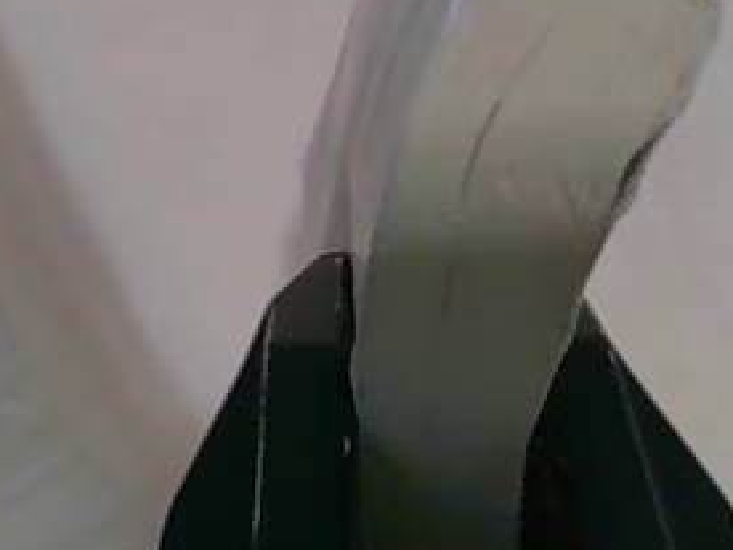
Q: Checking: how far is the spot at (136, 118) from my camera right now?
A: The spot at (136, 118) is at a depth of 40.4 centimeters.
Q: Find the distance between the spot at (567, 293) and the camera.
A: The camera sees the spot at (567, 293) at a depth of 7.0 centimeters.
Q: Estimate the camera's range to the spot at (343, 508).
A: Seen from the camera, the spot at (343, 508) lies at a depth of 6.6 centimeters.
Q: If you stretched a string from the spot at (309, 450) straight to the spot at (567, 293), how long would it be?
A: The vector from the spot at (309, 450) to the spot at (567, 293) has a length of 1.9 centimeters.
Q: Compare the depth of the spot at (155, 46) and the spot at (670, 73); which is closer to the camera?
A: For the spot at (155, 46) versus the spot at (670, 73), closer to the camera is the spot at (670, 73).
